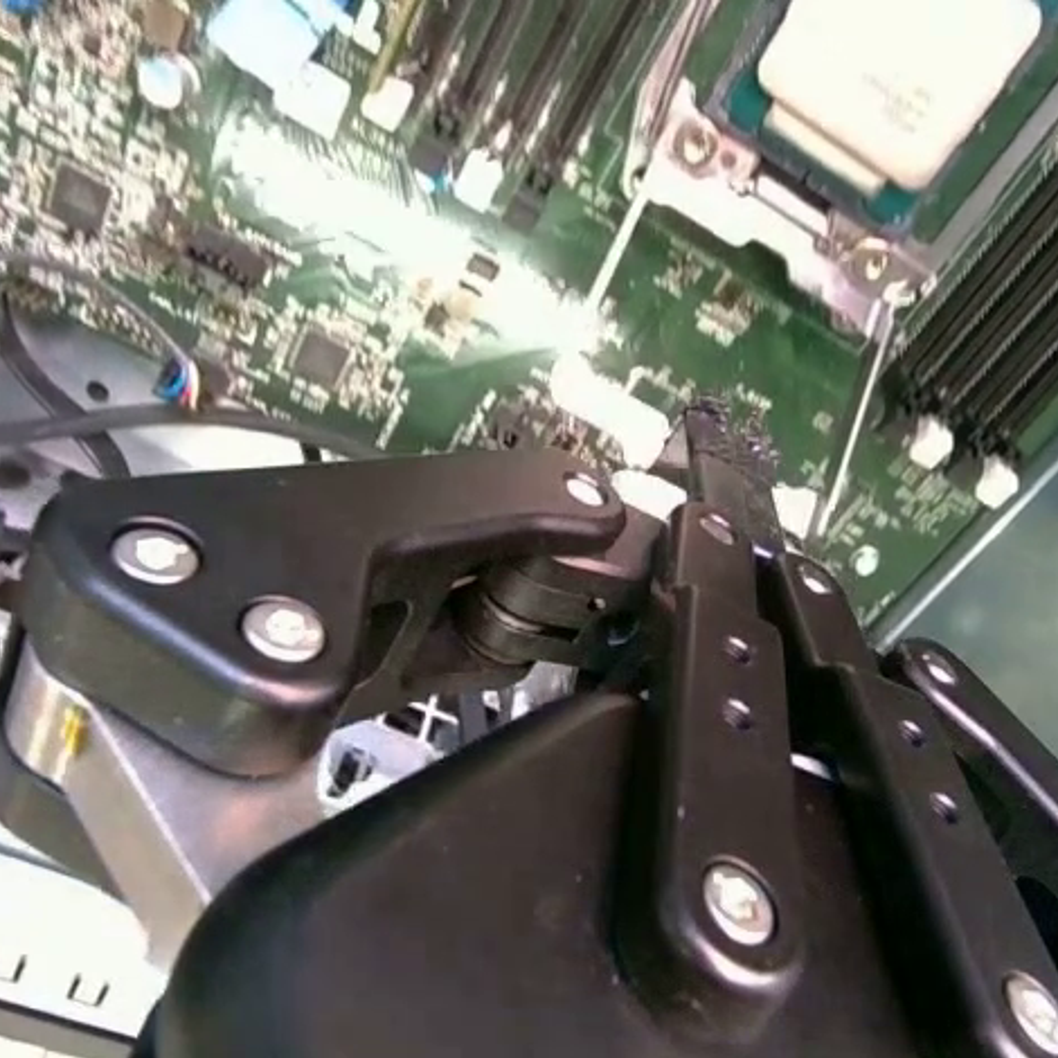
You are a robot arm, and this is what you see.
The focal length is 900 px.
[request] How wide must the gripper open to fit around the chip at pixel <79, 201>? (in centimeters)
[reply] 1.2 cm
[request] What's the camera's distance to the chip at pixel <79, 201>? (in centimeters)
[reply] 19.1 cm
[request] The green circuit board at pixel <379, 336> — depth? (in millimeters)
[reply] 208 mm
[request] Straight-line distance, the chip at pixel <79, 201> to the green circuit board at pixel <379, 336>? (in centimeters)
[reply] 6.8 cm
